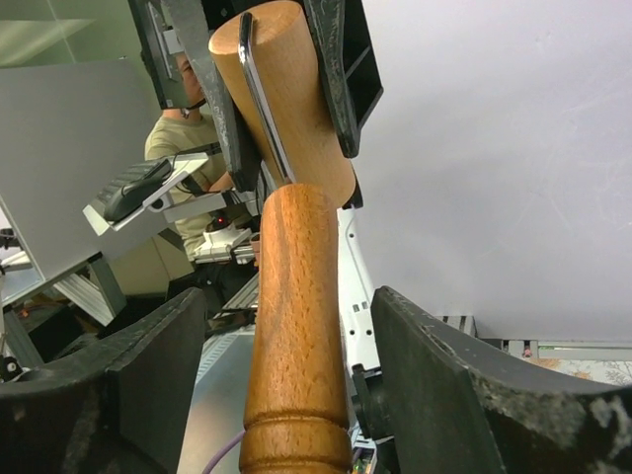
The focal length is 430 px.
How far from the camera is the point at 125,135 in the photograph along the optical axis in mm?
2411

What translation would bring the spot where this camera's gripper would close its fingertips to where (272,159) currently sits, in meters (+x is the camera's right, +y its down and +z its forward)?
(-0.010, -0.054, 0.037)

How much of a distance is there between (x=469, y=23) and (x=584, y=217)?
0.309 meters

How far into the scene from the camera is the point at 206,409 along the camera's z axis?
701 millimetres

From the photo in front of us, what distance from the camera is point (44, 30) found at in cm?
281.8

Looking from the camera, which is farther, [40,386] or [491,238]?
[491,238]

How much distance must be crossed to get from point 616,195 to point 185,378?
0.646m

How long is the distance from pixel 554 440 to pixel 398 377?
0.064 metres

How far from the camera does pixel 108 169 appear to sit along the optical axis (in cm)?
227.7

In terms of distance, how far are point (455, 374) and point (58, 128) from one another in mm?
2460

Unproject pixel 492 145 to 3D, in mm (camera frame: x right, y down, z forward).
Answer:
(250, -130, 622)

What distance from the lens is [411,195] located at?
70.2cm

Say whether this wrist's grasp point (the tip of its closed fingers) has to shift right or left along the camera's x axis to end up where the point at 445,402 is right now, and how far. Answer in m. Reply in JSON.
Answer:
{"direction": "right", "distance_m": 0.034}

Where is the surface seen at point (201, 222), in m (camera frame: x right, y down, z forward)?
(-0.402, -0.050, 1.483)

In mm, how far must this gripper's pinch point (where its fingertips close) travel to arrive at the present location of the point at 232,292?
1350

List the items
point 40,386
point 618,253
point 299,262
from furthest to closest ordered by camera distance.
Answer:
point 618,253
point 299,262
point 40,386

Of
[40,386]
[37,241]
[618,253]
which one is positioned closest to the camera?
[40,386]

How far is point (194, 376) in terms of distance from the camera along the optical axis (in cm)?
13.1

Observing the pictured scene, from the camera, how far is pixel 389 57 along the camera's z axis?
2.058 ft

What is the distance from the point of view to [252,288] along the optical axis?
1.128 meters

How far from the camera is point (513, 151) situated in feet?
2.020

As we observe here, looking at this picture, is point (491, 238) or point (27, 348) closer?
point (491, 238)

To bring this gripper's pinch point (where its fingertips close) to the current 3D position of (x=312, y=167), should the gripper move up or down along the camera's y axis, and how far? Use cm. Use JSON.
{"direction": "up", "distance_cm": 5.0}

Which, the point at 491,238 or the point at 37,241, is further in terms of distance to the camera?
the point at 37,241

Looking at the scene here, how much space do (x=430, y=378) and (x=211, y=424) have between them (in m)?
0.658

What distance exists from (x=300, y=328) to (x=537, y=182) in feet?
1.992

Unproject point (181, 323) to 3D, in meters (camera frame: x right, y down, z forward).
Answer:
(-0.038, 0.024, 0.116)
